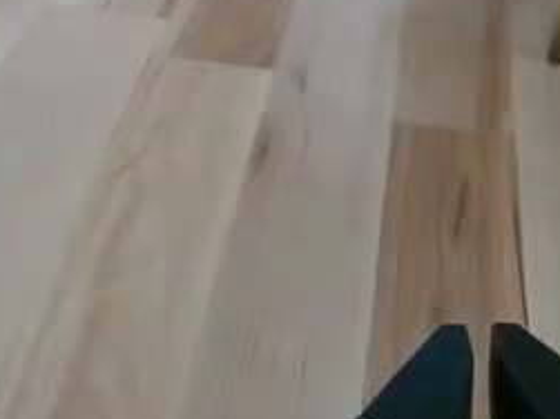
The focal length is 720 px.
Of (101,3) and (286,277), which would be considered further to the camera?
(101,3)

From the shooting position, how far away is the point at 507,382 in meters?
0.082

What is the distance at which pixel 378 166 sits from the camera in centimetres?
23.6

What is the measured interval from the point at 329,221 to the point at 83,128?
0.086 m

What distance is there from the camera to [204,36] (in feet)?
0.927

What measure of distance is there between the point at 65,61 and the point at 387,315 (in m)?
0.149

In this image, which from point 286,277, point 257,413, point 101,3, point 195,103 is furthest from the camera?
point 101,3

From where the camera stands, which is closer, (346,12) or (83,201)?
(83,201)

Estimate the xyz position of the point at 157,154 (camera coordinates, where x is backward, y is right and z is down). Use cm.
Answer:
(-23.9, -3.7, -1.7)

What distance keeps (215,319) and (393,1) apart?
0.169 metres

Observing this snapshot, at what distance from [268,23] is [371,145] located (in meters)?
0.077

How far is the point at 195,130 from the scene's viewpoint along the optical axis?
0.810ft

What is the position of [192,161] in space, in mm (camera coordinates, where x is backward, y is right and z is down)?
(-237, -26, -15)

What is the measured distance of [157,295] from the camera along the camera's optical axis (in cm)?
20.3

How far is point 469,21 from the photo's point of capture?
29.3cm

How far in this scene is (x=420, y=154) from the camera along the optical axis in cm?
24.0

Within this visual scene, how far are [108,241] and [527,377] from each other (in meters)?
0.155

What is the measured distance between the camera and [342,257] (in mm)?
210

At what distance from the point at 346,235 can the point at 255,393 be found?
0.188ft

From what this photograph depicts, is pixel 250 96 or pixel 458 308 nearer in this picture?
pixel 458 308

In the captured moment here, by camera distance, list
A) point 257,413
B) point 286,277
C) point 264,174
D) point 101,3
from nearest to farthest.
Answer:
point 257,413 → point 286,277 → point 264,174 → point 101,3

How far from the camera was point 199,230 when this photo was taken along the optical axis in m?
0.218

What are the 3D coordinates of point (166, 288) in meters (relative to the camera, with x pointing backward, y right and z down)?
(-0.204, -0.030, 0.022)
